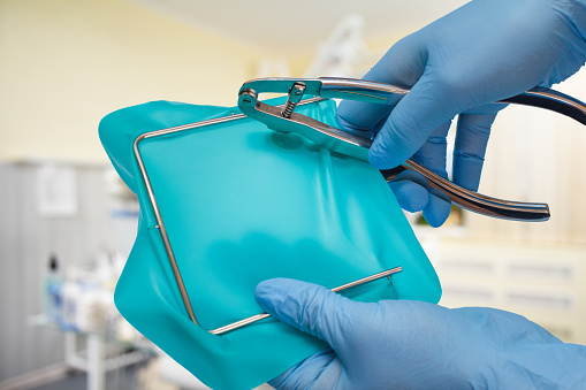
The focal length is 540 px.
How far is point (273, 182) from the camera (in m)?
0.814
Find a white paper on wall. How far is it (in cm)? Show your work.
Pixel: (56, 191)
Edge pixels: (53, 165), (59, 216)
Apparent span = √((59 - 53)² + (216 - 165)²) = 51 px
True span ≈ 29.0 cm
Depth = focal length × true span / apparent span = 540 × 29.0 / 51 = 307.1 cm
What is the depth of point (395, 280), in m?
0.848
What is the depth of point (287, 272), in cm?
79.6
